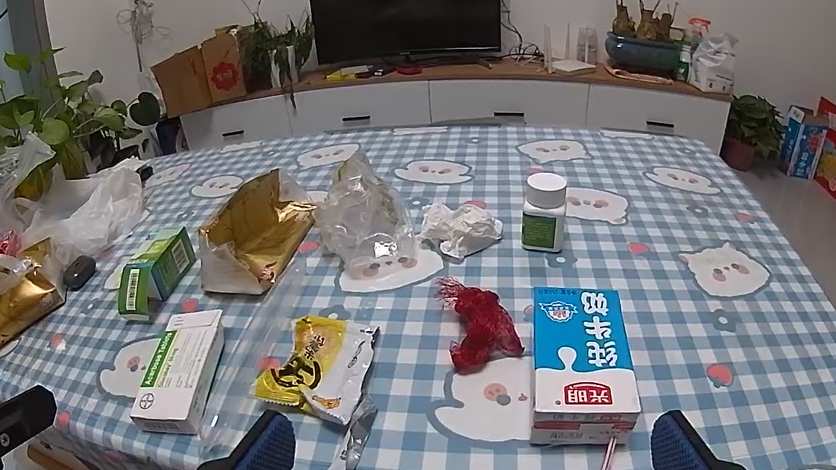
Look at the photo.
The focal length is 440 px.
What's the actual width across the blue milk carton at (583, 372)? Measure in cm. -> Around 6.4 cm across.
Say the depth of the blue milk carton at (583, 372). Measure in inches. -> 10.6 in from the camera.
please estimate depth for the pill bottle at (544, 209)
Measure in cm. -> The camera is 40.0 cm from the pill bottle at (544, 209).
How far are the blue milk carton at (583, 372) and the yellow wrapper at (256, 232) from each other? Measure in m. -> I'd say 0.366 m.
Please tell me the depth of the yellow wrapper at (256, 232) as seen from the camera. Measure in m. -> 0.435 m, roughly.
